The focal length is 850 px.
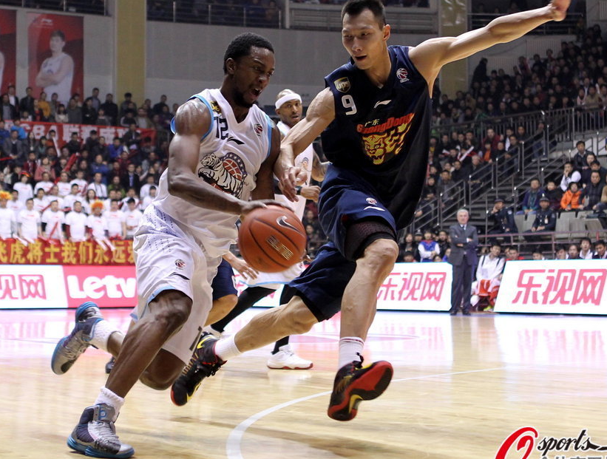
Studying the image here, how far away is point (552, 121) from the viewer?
24.0 m

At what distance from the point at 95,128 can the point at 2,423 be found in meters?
22.0

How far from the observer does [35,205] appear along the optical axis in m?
19.8

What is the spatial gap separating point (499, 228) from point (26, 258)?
10924 millimetres

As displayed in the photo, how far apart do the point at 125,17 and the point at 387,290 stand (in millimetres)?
16003

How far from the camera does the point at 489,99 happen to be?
28197 mm

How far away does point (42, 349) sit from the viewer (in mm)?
9253

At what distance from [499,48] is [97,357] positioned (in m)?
25.5

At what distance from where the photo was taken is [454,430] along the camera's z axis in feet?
14.3

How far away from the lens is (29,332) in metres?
11.8

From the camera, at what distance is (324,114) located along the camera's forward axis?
4728 millimetres

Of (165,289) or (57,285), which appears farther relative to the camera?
(57,285)

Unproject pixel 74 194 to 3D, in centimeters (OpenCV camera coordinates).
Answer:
(-553, -84, 2049)

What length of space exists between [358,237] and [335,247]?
51 centimetres

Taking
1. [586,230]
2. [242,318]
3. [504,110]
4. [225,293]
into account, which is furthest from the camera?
[504,110]

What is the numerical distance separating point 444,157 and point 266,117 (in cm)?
2043

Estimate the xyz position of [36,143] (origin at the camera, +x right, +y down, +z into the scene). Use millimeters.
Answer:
(-7350, -2362, 23376)

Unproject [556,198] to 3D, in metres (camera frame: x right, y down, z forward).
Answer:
(5.90, -0.72, 19.68)

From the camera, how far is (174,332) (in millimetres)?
4062

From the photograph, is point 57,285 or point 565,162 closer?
point 57,285

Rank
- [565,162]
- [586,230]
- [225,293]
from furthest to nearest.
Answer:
[565,162] → [586,230] → [225,293]

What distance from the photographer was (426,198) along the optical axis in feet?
77.1
